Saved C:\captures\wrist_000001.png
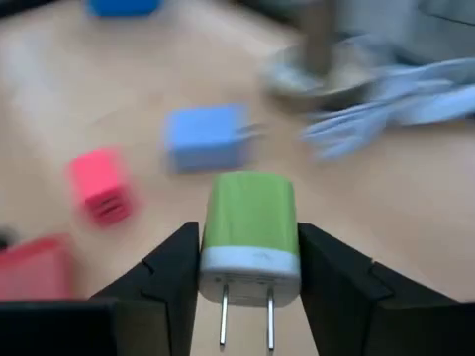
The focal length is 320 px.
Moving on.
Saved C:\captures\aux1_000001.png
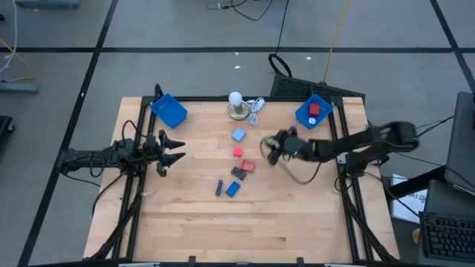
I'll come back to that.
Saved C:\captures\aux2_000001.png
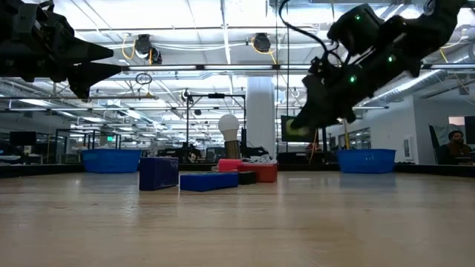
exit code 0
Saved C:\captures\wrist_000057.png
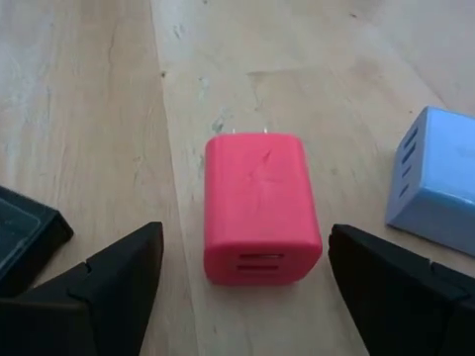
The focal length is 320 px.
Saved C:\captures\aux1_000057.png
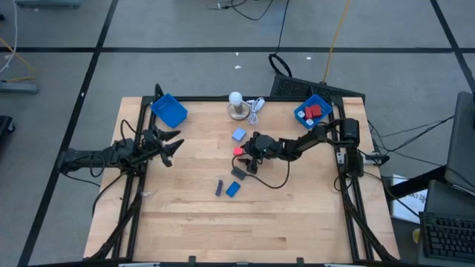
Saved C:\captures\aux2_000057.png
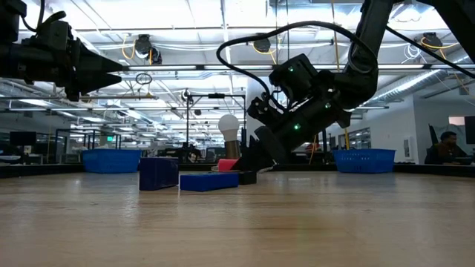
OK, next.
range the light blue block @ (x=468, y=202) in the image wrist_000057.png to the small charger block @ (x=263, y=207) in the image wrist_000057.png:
0.064 m.
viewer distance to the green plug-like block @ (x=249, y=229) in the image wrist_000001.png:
0.086 m.
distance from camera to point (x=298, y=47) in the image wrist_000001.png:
0.274 m.
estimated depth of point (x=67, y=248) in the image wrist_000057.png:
0.109 m.
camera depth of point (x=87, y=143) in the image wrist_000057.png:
0.139 m.
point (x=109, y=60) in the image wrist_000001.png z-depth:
0.349 m.
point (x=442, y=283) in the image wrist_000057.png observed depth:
0.066 m.
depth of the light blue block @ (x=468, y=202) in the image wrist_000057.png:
0.100 m.
